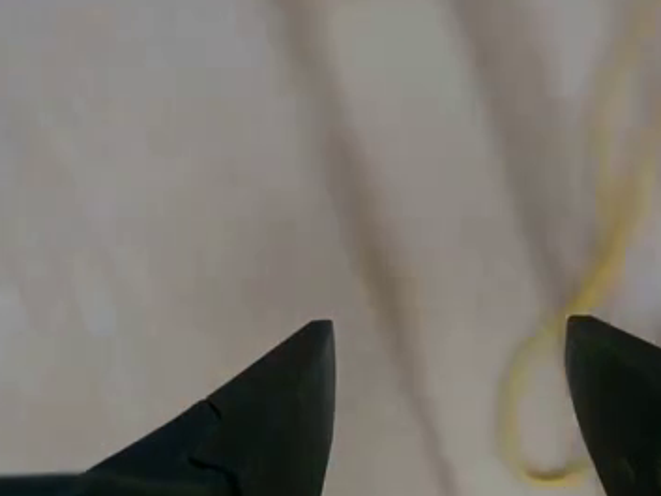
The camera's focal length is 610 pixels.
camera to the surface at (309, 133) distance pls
17.3 cm.
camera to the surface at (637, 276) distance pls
17.5 cm.
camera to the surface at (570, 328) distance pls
10.3 cm.
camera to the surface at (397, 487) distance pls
18.2 cm.
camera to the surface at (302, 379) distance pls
8.2 cm.
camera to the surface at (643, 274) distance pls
17.5 cm.
